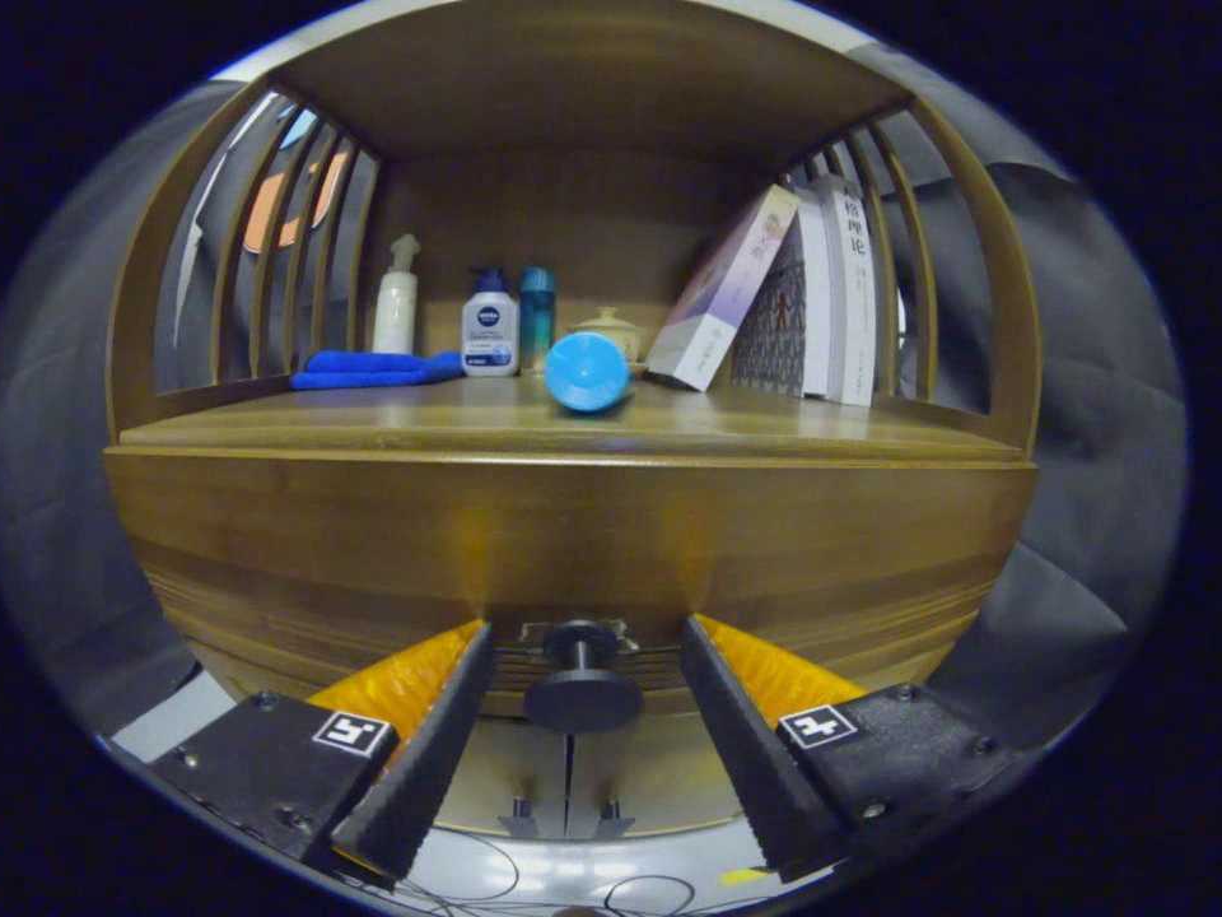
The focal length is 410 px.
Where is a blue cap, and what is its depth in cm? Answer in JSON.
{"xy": [588, 371], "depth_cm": 14.2}
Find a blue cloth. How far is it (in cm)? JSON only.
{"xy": [355, 373], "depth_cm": 30.3}
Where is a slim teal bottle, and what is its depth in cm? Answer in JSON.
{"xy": [537, 288], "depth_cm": 39.7}
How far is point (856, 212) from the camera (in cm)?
24.3
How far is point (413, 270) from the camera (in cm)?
40.8
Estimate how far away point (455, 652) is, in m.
0.11
